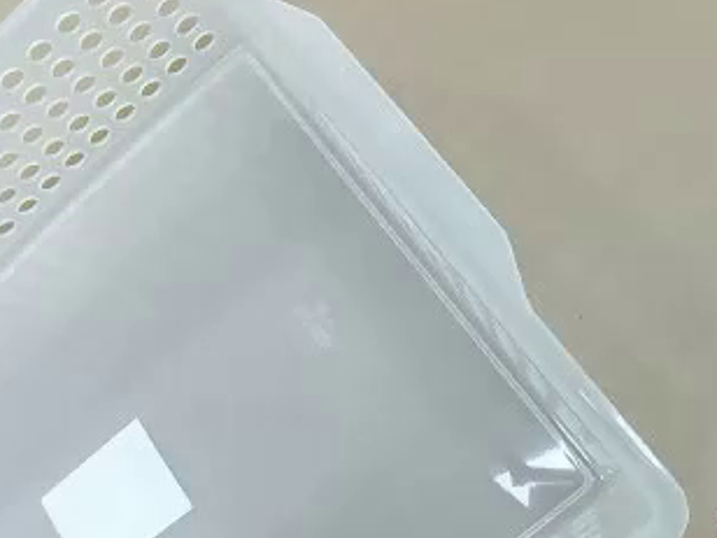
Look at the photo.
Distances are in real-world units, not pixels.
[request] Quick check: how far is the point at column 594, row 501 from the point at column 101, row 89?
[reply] 19.4 cm
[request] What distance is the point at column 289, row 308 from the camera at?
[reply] 26.1 cm
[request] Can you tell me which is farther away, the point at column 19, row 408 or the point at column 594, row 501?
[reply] the point at column 19, row 408
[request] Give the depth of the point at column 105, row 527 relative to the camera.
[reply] 26.6 cm
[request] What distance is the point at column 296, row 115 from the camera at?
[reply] 27.0 cm
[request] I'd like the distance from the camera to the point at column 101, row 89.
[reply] 25.6 cm
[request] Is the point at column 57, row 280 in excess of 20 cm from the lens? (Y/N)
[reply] Y
